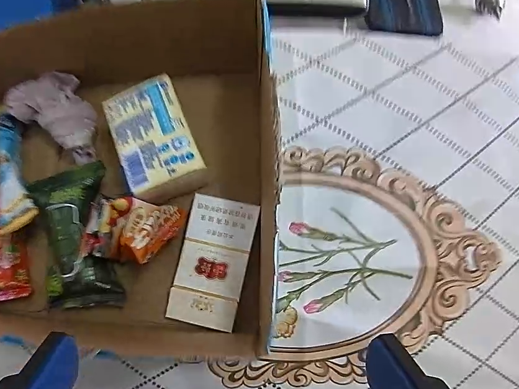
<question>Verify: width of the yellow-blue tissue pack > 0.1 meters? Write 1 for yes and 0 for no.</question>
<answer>0</answer>
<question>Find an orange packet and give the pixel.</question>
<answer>(x=138, y=228)</answer>
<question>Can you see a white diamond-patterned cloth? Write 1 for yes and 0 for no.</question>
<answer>1</answer>
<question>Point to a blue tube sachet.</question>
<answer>(x=9, y=172)</answer>
